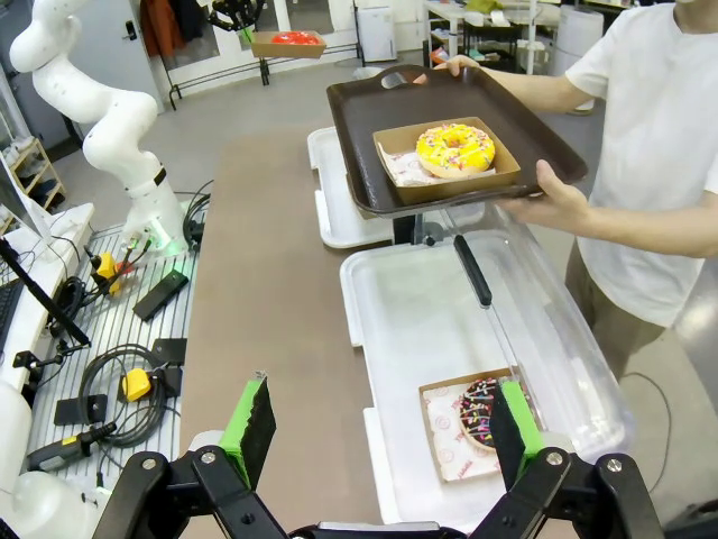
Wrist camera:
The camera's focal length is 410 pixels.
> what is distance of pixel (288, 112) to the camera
301.8 cm.
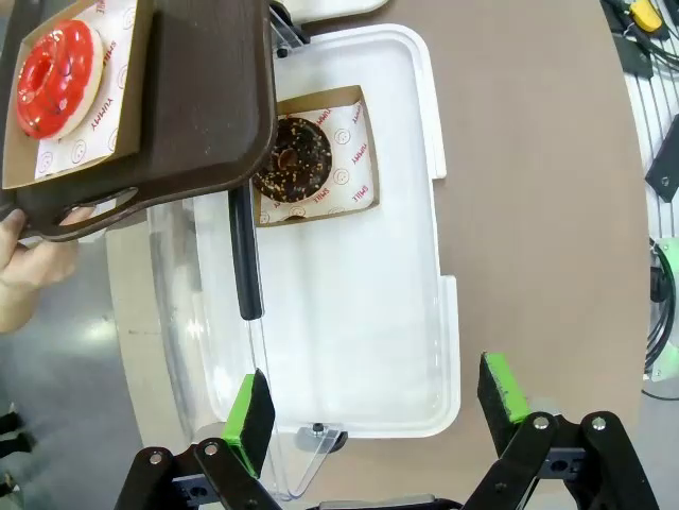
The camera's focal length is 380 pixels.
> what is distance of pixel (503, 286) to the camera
39.2 cm.
